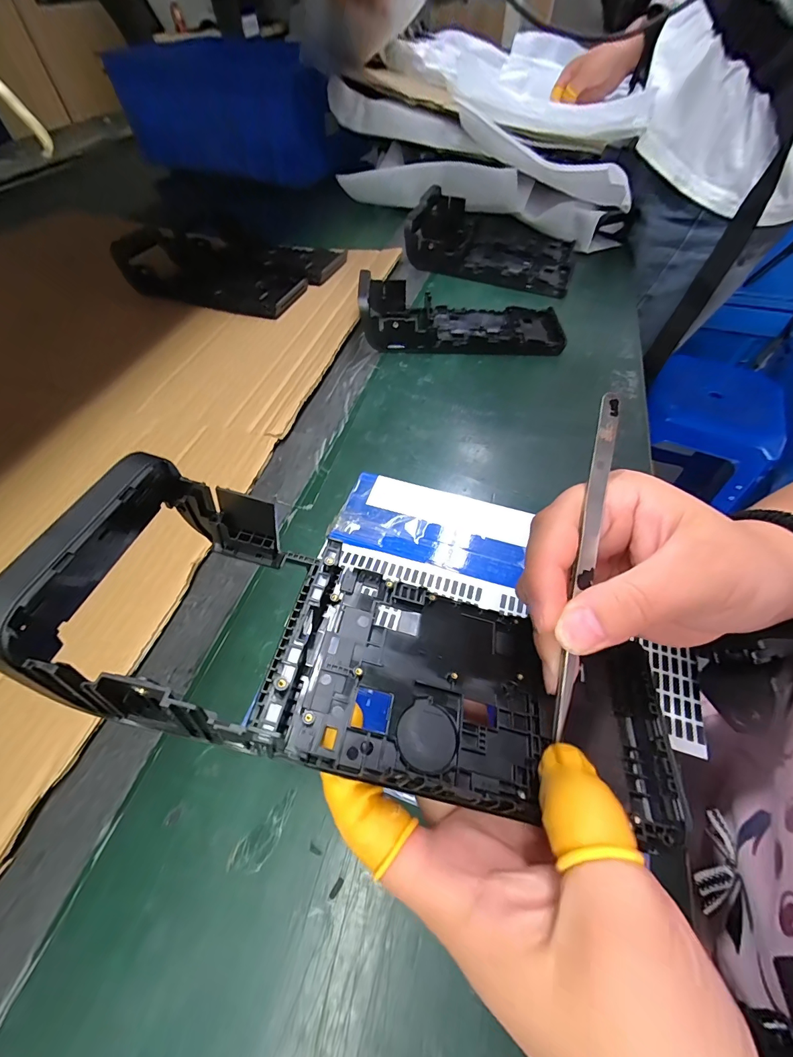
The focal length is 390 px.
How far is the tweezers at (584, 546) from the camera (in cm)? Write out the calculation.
Edges: (613, 393), (556, 742)
Real size across the line of sight ≈ 13.3 cm
Size in pixels = √((613 − 556)² + (742 − 393)²) = 354 px
Depth = focal length × real size / size in pixels = 390 × 13.3 / 354 = 14.7 cm
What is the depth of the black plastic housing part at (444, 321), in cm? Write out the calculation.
Edges: (358, 306), (564, 348)
Real size across the line of sight ≈ 21.8 cm
Size in pixels = √((564 − 358)² + (348 − 306)²) = 210 px
Depth = focal length × real size / size in pixels = 390 × 21.8 / 210 = 40.5 cm
